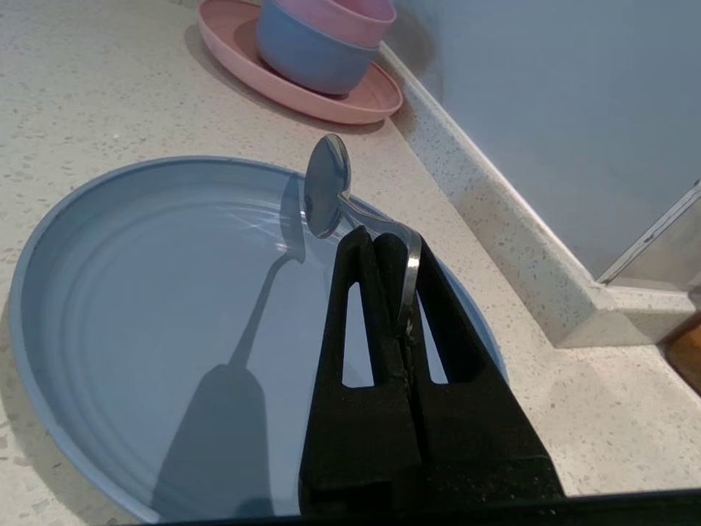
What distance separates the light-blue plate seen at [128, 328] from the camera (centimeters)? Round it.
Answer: 18 centimeters
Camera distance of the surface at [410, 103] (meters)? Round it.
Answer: 0.48 meters
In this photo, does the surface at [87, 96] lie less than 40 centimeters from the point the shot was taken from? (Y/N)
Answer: Y
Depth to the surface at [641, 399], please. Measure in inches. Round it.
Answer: 12 inches
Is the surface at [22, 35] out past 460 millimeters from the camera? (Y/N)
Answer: N
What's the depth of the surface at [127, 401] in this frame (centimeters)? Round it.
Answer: 16 centimeters
